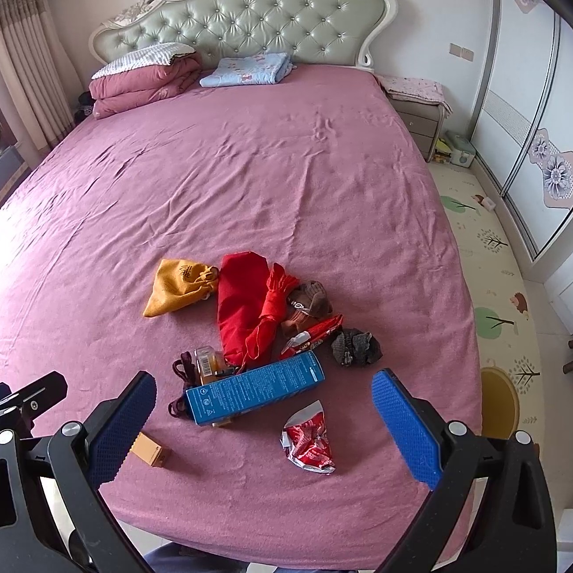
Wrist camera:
1. From what you can see, is the blue carton at (255, 390) narrow enough to fit between fingers opened to 6.5 cm?
Yes
2. In the photo, does the crumpled red wrapper lie right or left of the yellow drawstring pouch?
right
3. With the yellow drawstring pouch as the fixed target, is the crumpled red wrapper moved down or up in the image?
up
